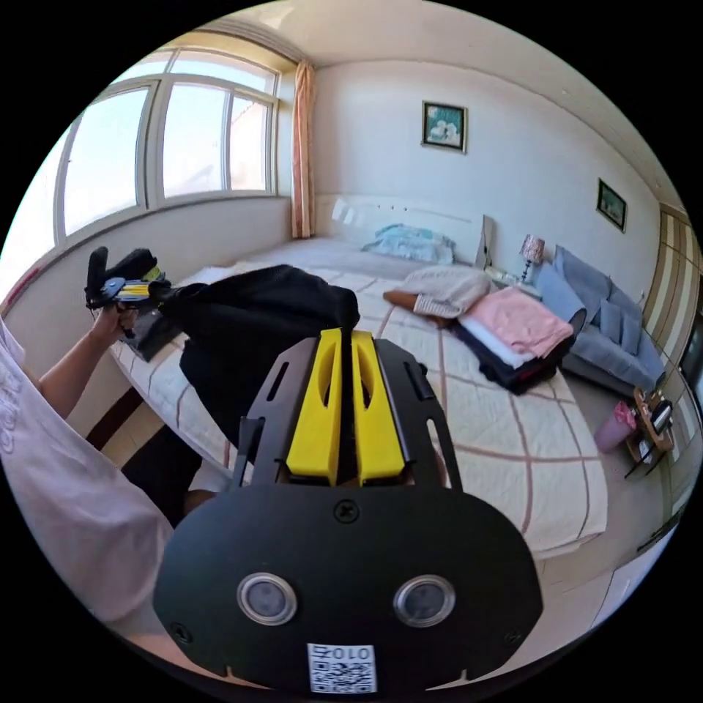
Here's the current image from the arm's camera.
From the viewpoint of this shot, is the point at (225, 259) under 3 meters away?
yes

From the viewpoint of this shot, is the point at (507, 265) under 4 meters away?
yes

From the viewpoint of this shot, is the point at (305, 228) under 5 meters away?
yes

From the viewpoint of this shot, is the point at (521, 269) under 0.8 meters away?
no

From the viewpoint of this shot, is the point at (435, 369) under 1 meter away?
yes

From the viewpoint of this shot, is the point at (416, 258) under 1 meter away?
no

